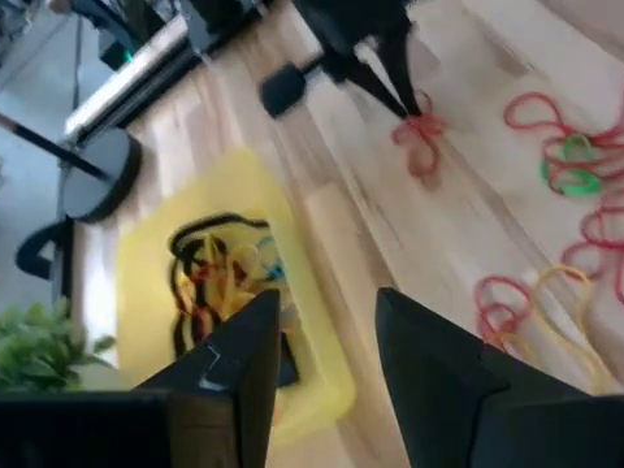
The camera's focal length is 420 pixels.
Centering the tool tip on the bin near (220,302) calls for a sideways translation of 0.083 m to the left.
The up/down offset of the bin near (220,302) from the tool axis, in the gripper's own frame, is 0.133 m down.
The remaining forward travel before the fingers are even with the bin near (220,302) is 0.249 m.
